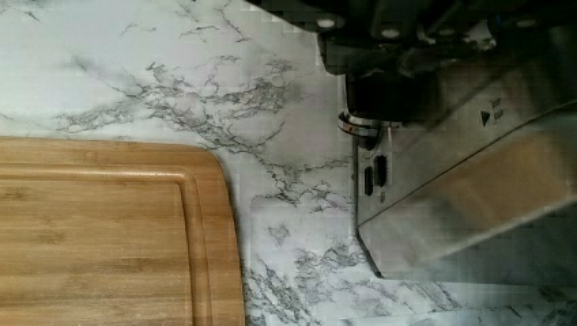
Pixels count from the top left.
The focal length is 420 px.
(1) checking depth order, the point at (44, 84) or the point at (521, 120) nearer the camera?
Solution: The point at (521, 120)
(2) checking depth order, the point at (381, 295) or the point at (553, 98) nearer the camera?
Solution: The point at (553, 98)
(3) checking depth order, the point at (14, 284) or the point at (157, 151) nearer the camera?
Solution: The point at (14, 284)
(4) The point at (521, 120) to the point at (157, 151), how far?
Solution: 18.8 cm
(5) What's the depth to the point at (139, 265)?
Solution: 21.5 cm
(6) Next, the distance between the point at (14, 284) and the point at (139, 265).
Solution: 5.7 cm
